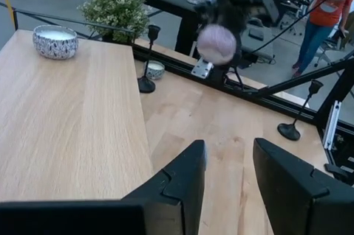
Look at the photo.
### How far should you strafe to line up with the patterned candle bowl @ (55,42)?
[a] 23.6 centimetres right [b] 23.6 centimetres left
[b]

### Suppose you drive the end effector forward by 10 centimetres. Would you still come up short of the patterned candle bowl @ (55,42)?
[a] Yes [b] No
[a]

